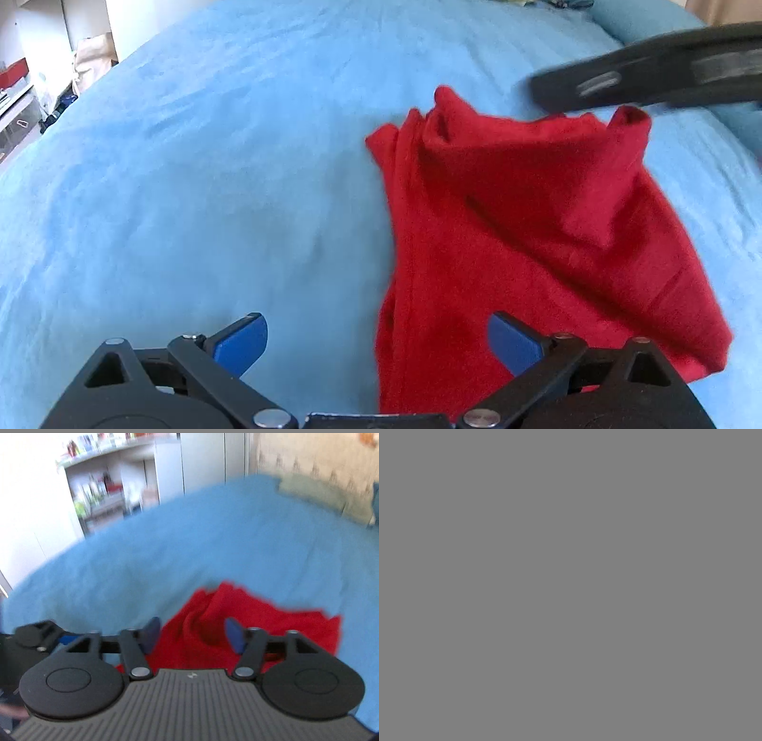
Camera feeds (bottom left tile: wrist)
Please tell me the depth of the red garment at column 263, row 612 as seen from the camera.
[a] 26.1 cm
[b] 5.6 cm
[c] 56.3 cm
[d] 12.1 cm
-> [a]
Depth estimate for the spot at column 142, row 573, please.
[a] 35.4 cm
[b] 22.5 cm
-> [a]
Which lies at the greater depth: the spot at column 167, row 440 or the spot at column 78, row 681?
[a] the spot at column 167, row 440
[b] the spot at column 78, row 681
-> [a]
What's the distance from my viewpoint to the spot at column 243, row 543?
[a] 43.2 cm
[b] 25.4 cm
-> [a]
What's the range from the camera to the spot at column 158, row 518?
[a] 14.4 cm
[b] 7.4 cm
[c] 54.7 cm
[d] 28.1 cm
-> [c]
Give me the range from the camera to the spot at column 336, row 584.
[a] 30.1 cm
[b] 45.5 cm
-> [a]
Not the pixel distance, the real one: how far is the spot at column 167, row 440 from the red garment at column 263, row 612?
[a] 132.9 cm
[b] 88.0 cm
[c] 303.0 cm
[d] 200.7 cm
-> [b]
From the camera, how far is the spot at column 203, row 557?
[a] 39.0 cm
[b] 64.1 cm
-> [a]
